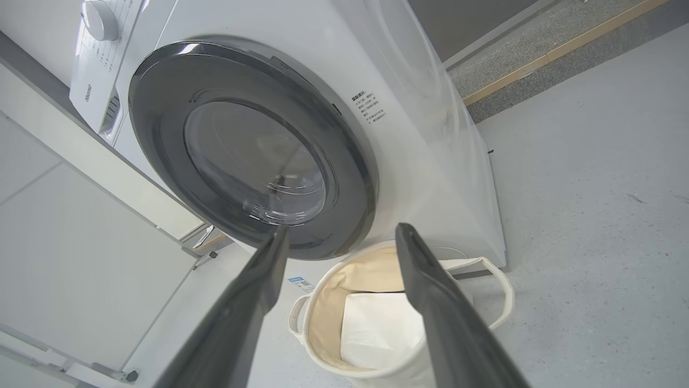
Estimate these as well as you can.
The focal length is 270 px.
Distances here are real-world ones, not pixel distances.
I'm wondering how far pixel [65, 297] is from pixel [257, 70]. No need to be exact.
about 83 inches
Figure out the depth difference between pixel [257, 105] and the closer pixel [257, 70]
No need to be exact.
about 3 inches
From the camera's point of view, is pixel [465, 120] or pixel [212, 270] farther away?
pixel [212, 270]
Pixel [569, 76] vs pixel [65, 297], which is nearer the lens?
pixel [569, 76]
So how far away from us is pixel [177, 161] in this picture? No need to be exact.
about 22 inches
